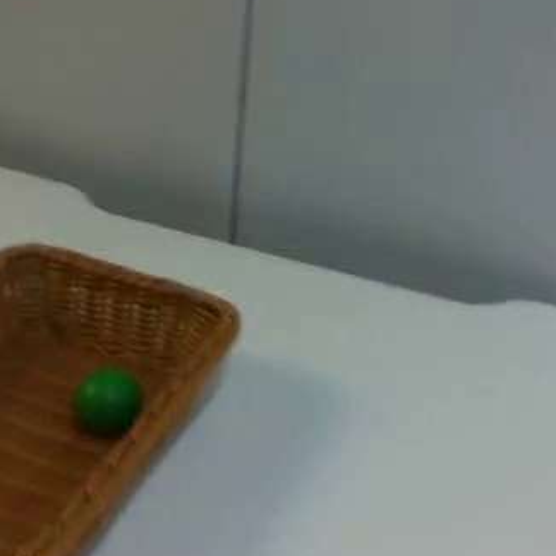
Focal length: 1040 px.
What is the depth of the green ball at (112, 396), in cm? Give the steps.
Actual size: about 4.6 cm
Edges: (83, 426), (133, 377)
Apparent size = sqrt((133 - 83)^2 + (426 - 377)^2) = 70 px
Distance from the camera = focal length * actual size / apparent size = 1040 * 4.6 / 70 = 68.3 cm
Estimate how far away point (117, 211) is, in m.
1.027
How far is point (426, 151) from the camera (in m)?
0.865
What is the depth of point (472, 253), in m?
0.897
